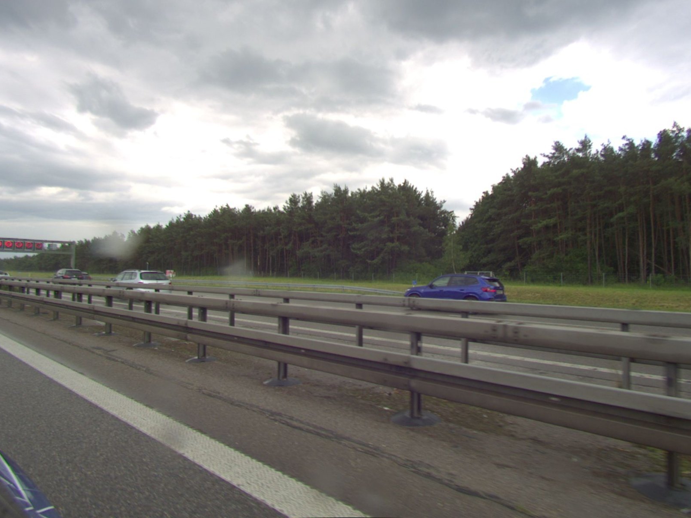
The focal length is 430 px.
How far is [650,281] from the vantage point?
139 ft

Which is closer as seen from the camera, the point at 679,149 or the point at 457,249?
the point at 679,149

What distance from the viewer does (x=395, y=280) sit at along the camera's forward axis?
54.4 meters

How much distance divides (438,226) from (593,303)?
67.4 m

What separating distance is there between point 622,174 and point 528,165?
1065cm

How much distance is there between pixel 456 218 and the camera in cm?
7560

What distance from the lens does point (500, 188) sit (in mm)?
58521

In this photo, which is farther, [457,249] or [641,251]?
[457,249]

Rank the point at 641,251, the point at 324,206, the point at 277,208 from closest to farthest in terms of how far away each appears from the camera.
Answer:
the point at 641,251, the point at 324,206, the point at 277,208

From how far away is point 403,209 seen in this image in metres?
60.7

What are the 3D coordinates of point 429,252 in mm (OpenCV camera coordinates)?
(13510, -974, 68655)

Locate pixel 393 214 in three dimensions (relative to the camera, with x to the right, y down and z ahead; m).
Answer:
(6.77, -6.13, 60.84)

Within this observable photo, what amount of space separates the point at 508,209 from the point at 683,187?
18019mm

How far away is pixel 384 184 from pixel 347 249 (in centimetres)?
1164

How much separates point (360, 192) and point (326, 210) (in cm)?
1707

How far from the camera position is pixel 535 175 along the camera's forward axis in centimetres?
4947

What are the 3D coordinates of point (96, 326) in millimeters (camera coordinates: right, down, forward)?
(-6509, 1704, 11361)

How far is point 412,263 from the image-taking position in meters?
57.6

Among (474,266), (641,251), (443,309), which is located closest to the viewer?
(443,309)

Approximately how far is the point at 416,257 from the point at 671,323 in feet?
185

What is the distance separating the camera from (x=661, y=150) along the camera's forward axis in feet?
127

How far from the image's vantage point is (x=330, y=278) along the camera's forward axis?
6732 centimetres

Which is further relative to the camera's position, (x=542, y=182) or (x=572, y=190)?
(x=542, y=182)
